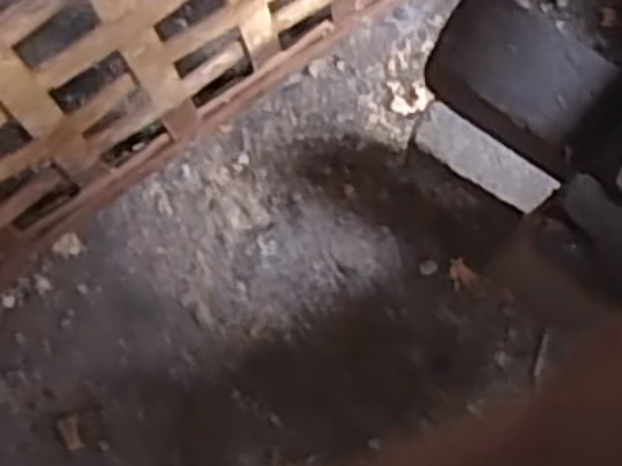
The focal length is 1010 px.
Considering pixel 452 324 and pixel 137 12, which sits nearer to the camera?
pixel 137 12

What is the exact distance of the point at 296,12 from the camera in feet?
2.485

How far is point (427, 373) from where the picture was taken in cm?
76.6

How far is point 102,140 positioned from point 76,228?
10.3 cm

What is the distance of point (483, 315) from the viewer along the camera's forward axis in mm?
768

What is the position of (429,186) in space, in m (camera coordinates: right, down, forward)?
(0.094, -0.037, 0.795)

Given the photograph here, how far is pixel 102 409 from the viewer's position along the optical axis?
2.513 ft

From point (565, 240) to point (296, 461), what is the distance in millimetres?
408

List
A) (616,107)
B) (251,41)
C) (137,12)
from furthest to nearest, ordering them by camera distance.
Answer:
1. (251,41)
2. (137,12)
3. (616,107)

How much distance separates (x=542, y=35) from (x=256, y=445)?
428 mm

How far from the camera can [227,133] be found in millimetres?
833

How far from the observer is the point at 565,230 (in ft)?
1.299

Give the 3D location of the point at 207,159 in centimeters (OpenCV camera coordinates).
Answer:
(-8.3, -6.0, 83.4)

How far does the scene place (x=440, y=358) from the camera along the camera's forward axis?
2.517 feet

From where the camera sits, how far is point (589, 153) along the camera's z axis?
0.412 metres

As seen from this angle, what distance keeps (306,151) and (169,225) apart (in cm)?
12.3

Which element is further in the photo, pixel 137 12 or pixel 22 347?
pixel 22 347

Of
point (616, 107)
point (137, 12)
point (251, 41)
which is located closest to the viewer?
point (616, 107)

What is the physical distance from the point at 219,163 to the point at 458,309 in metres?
0.227

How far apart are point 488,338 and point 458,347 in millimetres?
23

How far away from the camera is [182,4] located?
663 mm

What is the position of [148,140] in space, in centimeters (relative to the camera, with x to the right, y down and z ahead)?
(-12.3, -7.2, 79.0)

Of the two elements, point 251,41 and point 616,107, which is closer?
point 616,107
